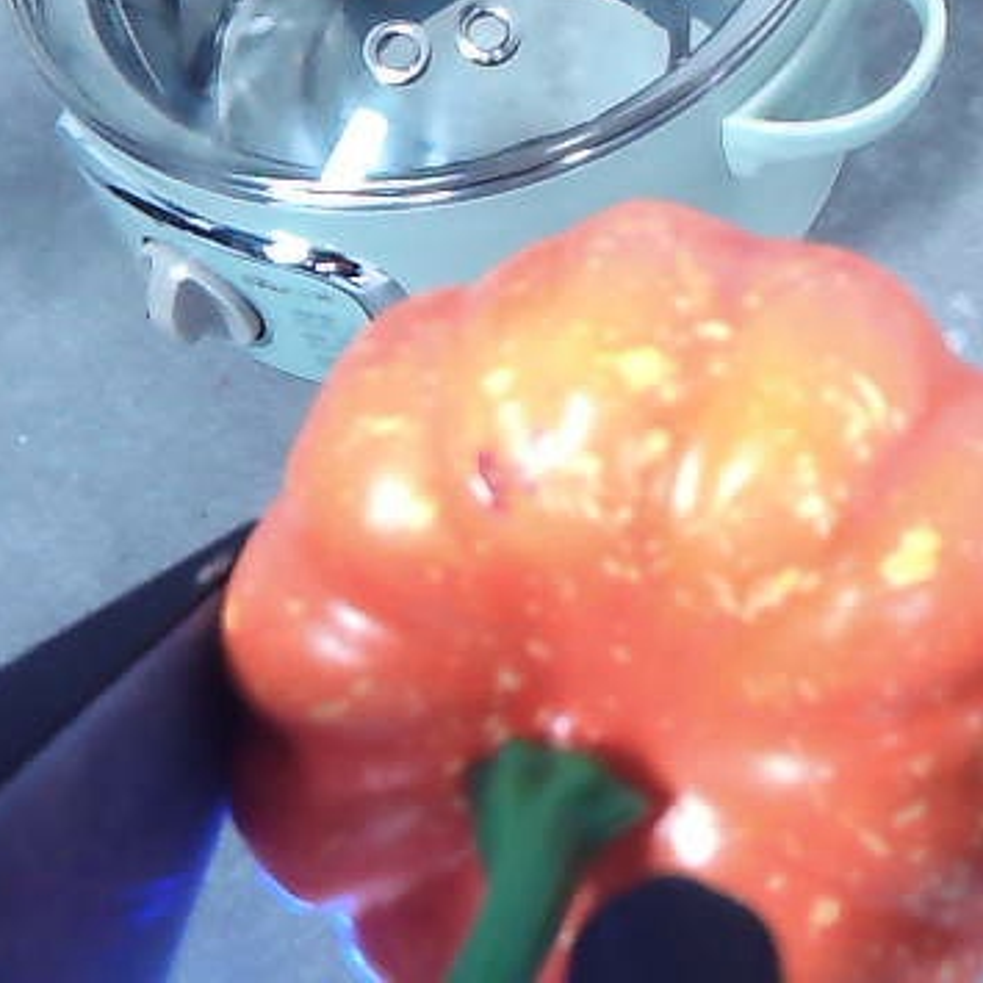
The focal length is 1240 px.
Prompt: Could a parallel gripper set to 80 mm close around the knob at <192, 303>?
Response: yes

Prompt: Which of these is closer to the viewer: the lid at <283, 12> or the knob at <192, 303>?
Response: the knob

